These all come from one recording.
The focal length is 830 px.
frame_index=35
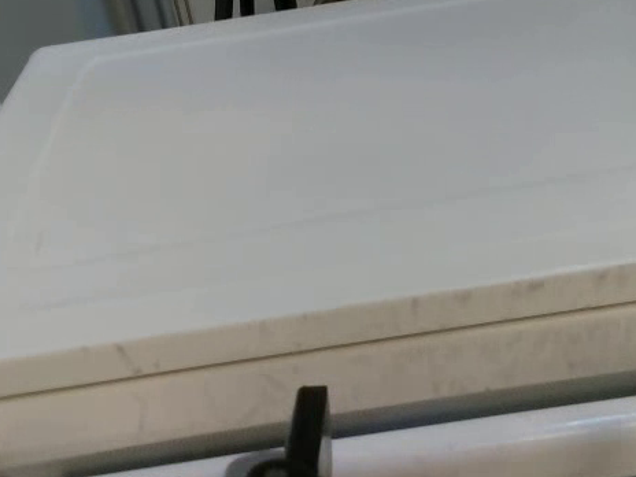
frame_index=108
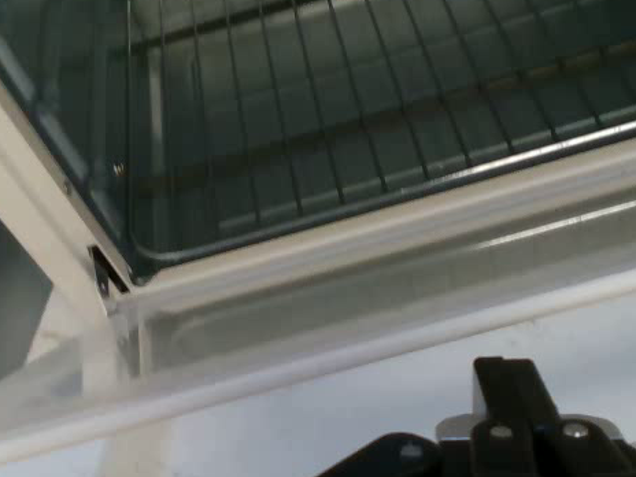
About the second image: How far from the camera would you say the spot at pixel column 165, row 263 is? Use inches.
17.6 in.
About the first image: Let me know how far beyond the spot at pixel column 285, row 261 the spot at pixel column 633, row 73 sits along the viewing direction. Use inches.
3.7 in.
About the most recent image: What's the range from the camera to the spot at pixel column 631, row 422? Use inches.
14.2 in.
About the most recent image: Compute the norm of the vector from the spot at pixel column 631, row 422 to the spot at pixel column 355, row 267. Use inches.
6.1 in.
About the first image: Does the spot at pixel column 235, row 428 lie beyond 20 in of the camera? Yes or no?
No.
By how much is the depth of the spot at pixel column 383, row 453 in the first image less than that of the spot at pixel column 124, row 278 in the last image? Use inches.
7.6 in.
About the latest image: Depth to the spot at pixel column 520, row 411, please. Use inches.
5.7 in.
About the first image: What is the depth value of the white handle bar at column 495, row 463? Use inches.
9.3 in.
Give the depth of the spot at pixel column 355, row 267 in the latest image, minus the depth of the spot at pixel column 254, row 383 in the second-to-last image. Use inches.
6.0 in.
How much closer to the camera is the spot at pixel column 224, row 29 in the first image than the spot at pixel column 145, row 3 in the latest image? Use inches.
3.3 in.
